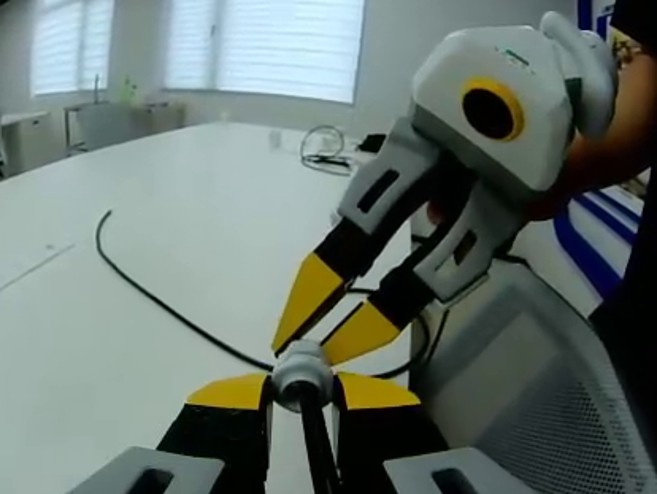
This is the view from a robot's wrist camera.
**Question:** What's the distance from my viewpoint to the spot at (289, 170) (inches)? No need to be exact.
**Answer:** 43 inches or so.

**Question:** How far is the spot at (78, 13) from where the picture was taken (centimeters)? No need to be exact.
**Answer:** 233 centimeters or so.

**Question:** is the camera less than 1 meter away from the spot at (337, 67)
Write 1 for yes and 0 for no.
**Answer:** 0

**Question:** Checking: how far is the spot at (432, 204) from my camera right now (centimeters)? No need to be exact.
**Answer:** 18 centimeters or so.

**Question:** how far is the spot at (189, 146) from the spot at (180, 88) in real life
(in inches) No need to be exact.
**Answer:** I'd say 68 inches.

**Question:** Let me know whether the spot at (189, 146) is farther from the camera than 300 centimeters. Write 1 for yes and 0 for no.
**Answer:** 0

